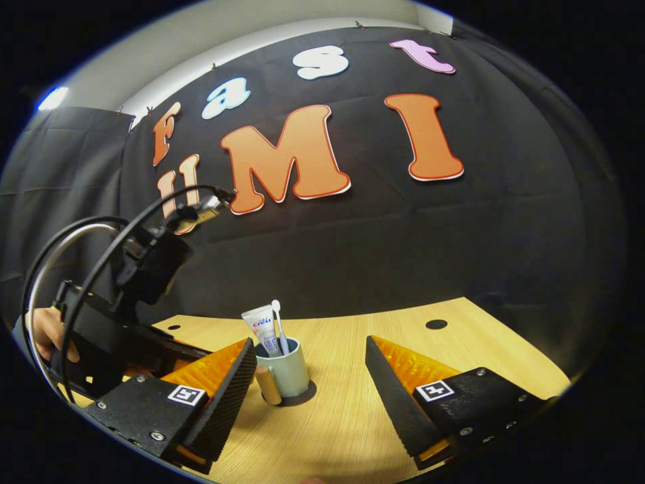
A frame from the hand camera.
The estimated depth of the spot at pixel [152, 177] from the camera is 65.5 cm.
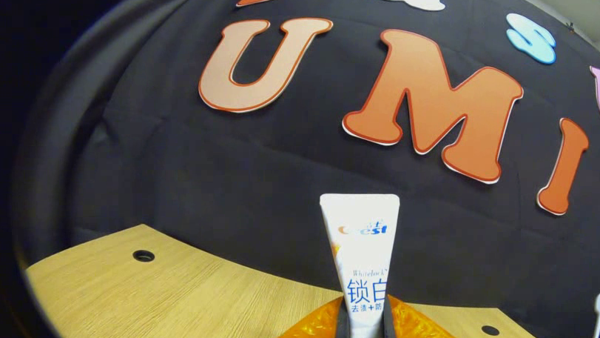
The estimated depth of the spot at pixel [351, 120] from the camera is 46.1 cm.
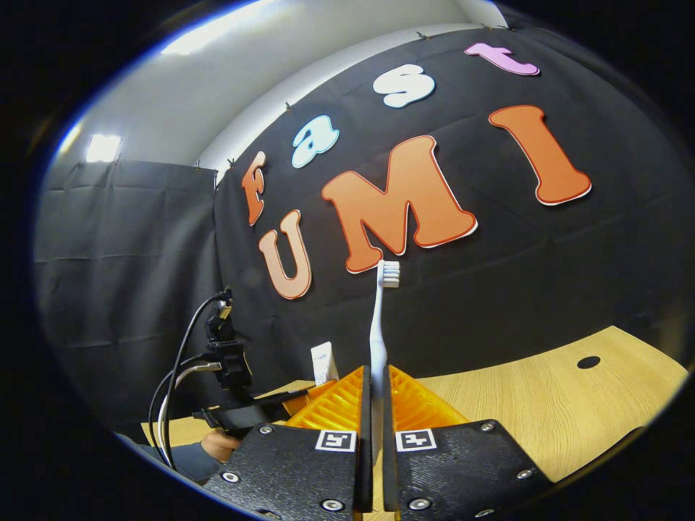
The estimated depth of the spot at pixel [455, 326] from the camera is 45.2 cm.
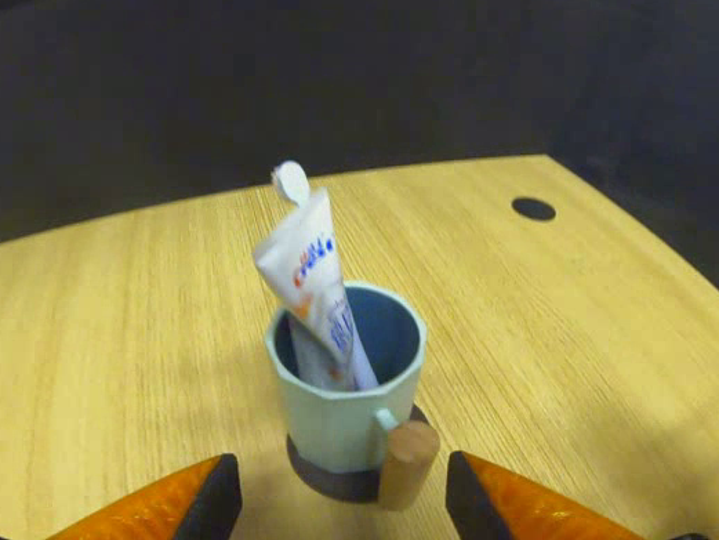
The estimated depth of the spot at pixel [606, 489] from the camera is 22.6 cm.
